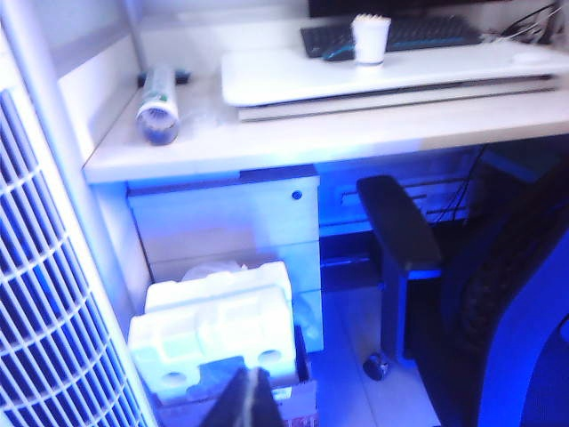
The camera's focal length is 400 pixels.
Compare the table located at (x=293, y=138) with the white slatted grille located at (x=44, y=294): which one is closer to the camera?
white slatted grille
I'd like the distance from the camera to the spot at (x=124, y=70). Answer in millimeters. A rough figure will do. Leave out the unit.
941
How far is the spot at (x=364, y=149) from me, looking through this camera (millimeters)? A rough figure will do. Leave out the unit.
681
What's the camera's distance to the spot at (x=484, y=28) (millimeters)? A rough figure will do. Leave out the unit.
1190
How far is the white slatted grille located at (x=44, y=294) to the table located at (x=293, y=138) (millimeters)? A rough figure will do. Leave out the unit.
464
